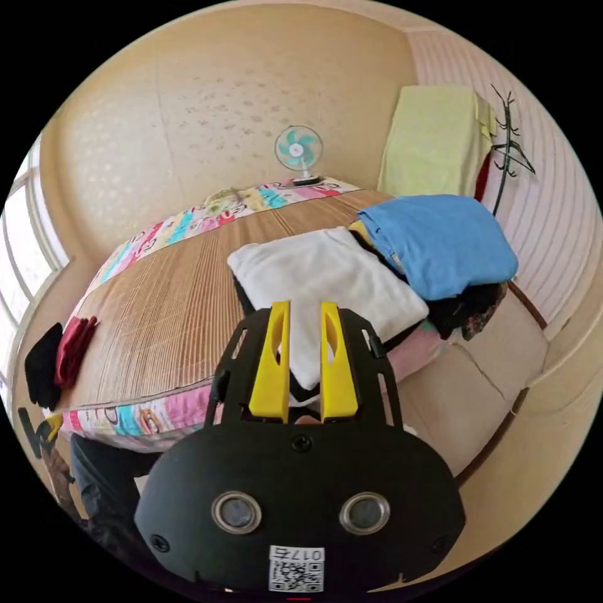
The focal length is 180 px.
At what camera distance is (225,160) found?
1.18 metres

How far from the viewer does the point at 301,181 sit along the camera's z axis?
1.27 metres

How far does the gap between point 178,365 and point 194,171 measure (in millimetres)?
1743

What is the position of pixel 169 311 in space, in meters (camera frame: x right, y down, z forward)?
(-0.421, 0.012, 0.472)

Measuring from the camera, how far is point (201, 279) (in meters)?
0.56

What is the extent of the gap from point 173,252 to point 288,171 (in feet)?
4.40

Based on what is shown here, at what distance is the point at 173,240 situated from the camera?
0.90 meters

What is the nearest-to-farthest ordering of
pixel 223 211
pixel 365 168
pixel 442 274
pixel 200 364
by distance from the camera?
pixel 442 274 < pixel 200 364 < pixel 223 211 < pixel 365 168

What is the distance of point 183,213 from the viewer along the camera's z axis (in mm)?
1287

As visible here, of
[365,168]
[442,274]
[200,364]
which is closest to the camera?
[442,274]

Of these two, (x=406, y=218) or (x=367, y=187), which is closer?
(x=406, y=218)

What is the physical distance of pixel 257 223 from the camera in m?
0.81

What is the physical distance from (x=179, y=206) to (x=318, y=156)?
1359mm

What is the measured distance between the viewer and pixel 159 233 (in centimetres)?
109.0

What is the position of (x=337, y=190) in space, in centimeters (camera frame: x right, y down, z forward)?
(24.8, -80.5, 105.0)

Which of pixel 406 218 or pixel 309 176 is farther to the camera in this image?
pixel 309 176

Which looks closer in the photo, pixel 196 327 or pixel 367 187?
pixel 196 327

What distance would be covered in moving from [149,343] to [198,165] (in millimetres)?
1651

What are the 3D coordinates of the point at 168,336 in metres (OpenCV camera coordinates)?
(-0.369, 0.080, 0.404)

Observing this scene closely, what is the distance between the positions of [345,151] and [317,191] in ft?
3.00

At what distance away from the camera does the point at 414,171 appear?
1.14m

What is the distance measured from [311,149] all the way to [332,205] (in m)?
0.73

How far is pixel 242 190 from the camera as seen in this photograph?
1.41 meters
